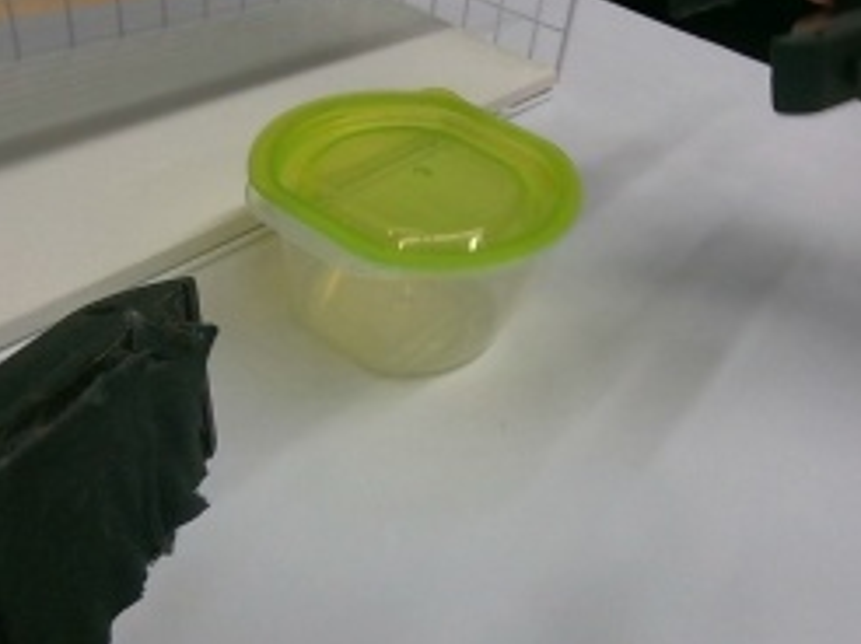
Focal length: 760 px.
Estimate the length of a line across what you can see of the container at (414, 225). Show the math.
Real size ≈ 10.2 cm
Edge pixels: (311, 331), (468, 103)
Apparent size = √((468 - 311)² + (331 - 103)²) = 277 px
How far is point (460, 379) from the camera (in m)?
0.264
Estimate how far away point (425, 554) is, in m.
0.210
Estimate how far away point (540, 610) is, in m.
0.203
